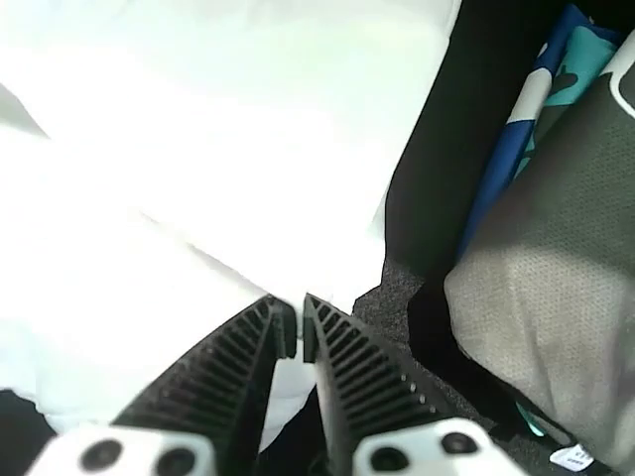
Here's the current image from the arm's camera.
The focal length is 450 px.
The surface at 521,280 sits 0.146 m from the camera.
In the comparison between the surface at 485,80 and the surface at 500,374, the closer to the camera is the surface at 500,374.
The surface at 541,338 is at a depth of 0.144 m.
